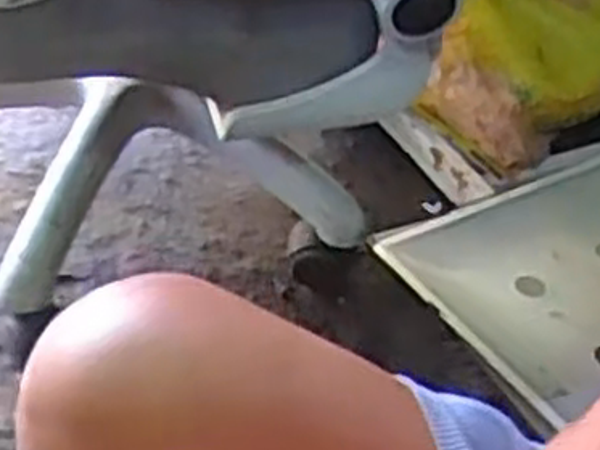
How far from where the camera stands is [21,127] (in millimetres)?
1230

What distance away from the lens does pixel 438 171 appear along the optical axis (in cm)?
117.6

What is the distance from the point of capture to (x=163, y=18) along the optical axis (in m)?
0.858

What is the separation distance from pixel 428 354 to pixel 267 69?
0.324m

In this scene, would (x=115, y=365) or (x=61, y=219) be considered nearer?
(x=115, y=365)

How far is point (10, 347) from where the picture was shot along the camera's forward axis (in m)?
1.023

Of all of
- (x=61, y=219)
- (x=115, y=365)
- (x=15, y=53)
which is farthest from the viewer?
(x=61, y=219)

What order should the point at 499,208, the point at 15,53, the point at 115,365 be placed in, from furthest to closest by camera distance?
the point at 499,208 > the point at 15,53 > the point at 115,365

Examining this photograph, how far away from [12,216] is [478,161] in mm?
479

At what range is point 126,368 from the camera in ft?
1.518

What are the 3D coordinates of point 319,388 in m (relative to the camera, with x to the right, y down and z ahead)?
(0.008, 0.069, 0.483)

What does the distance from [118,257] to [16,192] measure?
0.514ft

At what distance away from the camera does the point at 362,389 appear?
1.602ft

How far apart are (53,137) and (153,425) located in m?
0.825

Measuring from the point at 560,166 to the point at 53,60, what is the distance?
561mm

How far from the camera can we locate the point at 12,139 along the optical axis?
1.228 meters

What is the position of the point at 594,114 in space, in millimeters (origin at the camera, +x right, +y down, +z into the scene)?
(308, -116, 1181)

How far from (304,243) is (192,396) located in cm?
61.5

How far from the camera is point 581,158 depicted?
1.182 meters

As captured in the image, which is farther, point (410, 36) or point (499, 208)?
point (499, 208)

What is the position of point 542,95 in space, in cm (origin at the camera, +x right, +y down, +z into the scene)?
(24.0, -12.8, 111.5)

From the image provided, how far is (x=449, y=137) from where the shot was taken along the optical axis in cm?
117.3

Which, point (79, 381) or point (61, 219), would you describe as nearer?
point (79, 381)
